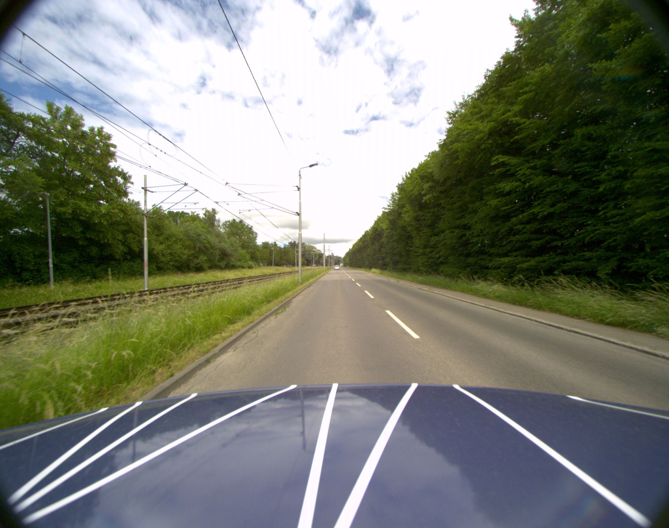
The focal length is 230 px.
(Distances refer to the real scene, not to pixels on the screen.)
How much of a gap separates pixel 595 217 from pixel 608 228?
74 centimetres

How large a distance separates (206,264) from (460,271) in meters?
37.1

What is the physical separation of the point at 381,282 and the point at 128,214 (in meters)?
22.8

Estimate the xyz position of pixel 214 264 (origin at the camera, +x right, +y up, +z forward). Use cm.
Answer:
(-2259, 34, 4384)

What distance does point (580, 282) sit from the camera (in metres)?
9.05

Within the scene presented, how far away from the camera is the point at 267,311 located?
806 centimetres

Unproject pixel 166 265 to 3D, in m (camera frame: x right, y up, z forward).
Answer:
(-20.89, 0.11, 29.01)

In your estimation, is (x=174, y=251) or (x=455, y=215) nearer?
(x=455, y=215)

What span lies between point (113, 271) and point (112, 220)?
5821mm

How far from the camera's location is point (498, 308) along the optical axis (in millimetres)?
9277

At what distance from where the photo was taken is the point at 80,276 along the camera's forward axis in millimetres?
18790

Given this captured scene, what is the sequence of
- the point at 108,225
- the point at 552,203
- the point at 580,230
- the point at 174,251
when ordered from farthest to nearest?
the point at 174,251 → the point at 108,225 → the point at 552,203 → the point at 580,230

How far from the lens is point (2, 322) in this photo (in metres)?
7.25

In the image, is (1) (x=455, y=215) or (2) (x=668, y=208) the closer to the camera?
(2) (x=668, y=208)

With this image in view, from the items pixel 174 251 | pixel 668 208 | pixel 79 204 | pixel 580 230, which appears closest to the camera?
pixel 668 208

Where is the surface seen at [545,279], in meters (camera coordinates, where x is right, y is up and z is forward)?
(9.76, -0.61, 10.94)

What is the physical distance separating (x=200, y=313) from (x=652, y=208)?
12229 millimetres

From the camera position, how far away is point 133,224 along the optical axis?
2235cm

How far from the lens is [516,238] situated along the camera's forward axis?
12.2 metres

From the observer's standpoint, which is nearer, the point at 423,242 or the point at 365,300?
the point at 365,300

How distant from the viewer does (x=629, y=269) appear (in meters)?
7.67

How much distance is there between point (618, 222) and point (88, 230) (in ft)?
110

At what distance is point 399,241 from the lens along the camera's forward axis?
117ft
